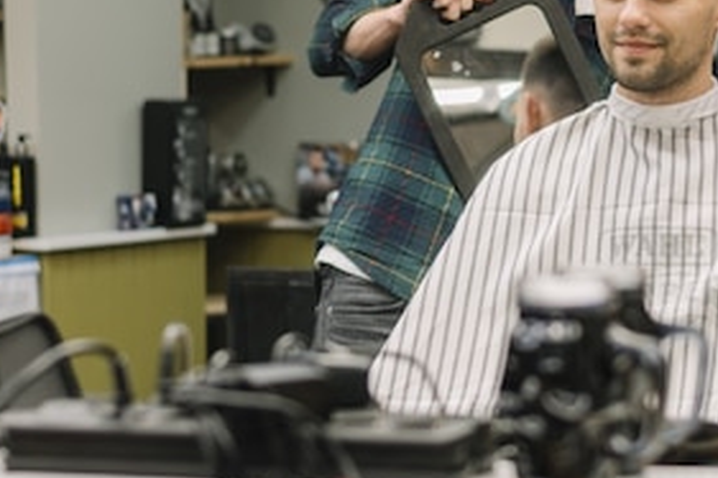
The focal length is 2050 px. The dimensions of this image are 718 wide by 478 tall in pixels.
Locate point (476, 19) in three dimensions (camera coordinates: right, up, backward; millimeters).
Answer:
(198, 372, -3455)

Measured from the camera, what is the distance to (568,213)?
3024 mm

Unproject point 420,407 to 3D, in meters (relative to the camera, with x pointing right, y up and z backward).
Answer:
(0.09, -0.24, -2.93)

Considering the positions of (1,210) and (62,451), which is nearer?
(62,451)

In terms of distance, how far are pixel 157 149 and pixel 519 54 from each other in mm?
2951

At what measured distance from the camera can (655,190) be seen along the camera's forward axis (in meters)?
2.99

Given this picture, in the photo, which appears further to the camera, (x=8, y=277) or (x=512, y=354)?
(x=8, y=277)

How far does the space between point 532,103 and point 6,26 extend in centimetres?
286

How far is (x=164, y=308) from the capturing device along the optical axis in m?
6.46

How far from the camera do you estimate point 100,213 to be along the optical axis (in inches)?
248

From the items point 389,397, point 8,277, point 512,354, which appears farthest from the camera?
point 8,277

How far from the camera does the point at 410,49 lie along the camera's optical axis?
3.49m

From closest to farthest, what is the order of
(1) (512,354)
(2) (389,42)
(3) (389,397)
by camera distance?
(1) (512,354) < (3) (389,397) < (2) (389,42)

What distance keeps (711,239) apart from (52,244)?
330 centimetres

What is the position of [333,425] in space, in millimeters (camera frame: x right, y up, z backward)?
(-23, -171, -1890)

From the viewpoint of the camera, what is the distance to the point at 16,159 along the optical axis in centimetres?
594

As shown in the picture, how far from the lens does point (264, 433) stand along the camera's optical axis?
1836mm

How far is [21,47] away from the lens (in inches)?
237

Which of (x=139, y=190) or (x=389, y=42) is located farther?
(x=139, y=190)

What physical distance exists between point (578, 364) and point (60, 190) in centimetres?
444

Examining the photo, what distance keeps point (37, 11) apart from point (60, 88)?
0.80 ft

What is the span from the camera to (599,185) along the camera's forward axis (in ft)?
9.95

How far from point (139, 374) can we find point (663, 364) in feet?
15.4
